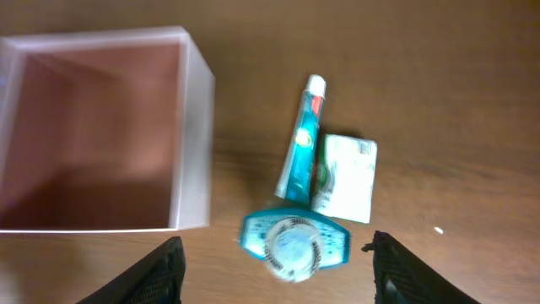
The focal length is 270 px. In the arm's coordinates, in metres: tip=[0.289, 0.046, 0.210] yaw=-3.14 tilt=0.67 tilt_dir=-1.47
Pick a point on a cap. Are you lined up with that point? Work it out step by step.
Cap: at (315, 87)
Going straight down, the gripper lands at: (274, 240)
Gap right in the image ≈ 0.040 m
Gap up in the image ≈ 0.159 m
Image right, in the arm's axes = (cos(yaw), sin(yaw)) = (cos(-3.14), sin(-3.14)) = (-1.000, -0.002)
Image up, in the arm's axes = (-sin(yaw), cos(yaw)) = (0.002, -1.000)
Move = gap right · image right + gap up · image up = 0.040 · (-1.000, -0.002) + 0.159 · (0.002, -1.000) = (-0.040, -0.159) m
Goal = tip + move = (0.289, 0.046) + (-0.040, -0.159) = (0.249, -0.113) m
Length of the move = √((-0.040)² + (-0.159)²) = 0.164 m
Lined up (within 0.02 m)? 0.164 ≥ 0.02, so no
